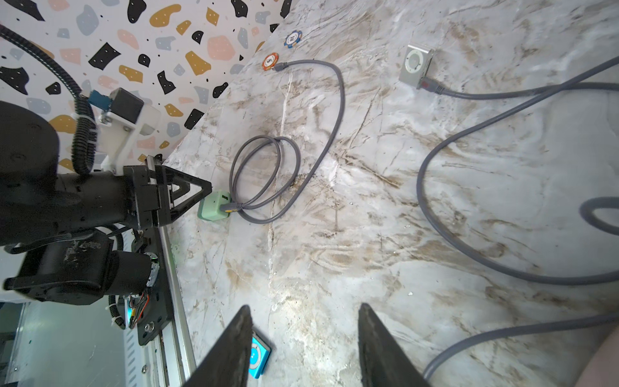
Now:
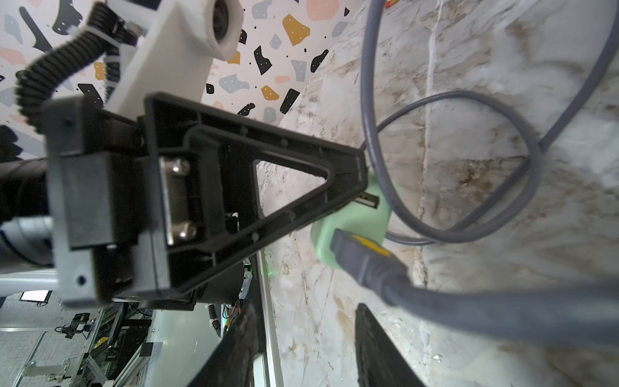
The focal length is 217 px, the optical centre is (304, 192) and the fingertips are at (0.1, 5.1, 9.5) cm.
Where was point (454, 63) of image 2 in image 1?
[293, 120]
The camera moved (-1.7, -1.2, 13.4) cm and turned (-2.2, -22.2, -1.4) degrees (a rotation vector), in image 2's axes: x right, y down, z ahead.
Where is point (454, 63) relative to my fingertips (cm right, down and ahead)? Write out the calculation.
In image 1: (293, 120)
Lens distortion: small
Corrected for the turn = (293, 120) rotated by (2.2, 22.2, 1.4) degrees = (383, 107)
Disparity in x = 383 - 454 = -71 px
Pixels from centre = 383 - 304 = 79 px
Depth = (focal length * move right - pixels from centre * move ahead) / disparity = (217 * (-1.7) - 79 * 13.4) / (-71) = (-368.9 - 1058.6) / (-71) = -1427.5 / (-71) = 20.1 cm
Right of the camera ~ 13.9 cm
Down from the camera ~ -11.1 cm
Offset = (right, down, depth) - fingertips = (13.9, -11.1, 20.1) - (0.1, 5.1, 9.5) = (13.8, -16.2, 10.6) cm
Would the fingertips close on that exact spot? no
